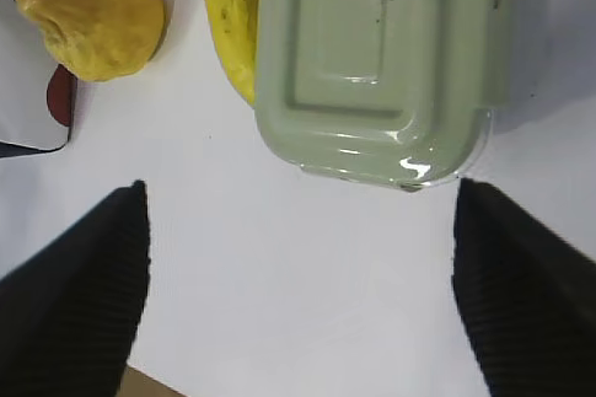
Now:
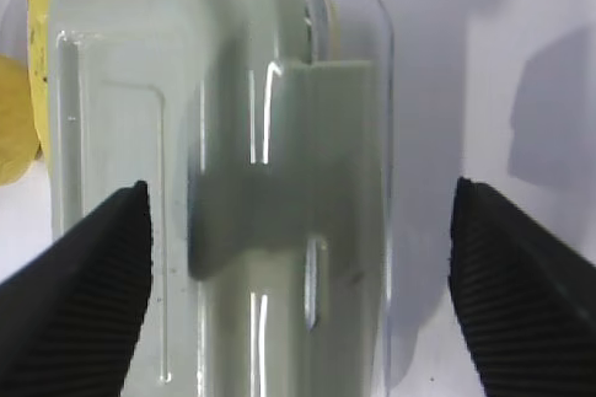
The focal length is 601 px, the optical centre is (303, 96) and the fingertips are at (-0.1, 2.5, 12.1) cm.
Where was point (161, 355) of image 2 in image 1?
[377, 57]
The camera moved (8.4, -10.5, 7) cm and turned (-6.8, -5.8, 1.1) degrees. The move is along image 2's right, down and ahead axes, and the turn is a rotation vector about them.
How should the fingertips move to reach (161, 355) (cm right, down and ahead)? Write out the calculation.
In image 1: (377, 57)
Lens distortion: small
Without the rotation = (377, 57) rotated by (6.8, 5.8, -1.1) degrees = (440, -19)
Parallax in y = -19 - 355 = -374 px
Pixels from centre = -19 - 96 = -115 px
Depth = (focal length * move down - pixels from centre * move ahead) / parallax = (601 * (-10.5) - (-115) * 7) / (-374) = (-6310.5 - (-805)) / (-374) = -5505.5 / (-374) = 14.7 cm
Right of the camera = (x - centre x) * depth / focal length = (161 - 303) * 14.7 / 601 = -3.5 cm
Down from the camera = (y - centre y) * depth / focal length = (355 - 96) * 14.7 / 601 = 6.3 cm
Offset = (right, down, depth) - fingertips = (-3.5, 6.3, 14.7) - (-0.1, 2.5, 12.1) = (-3.4, 3.8, 2.6) cm
Is that point where the fingertips would close? no
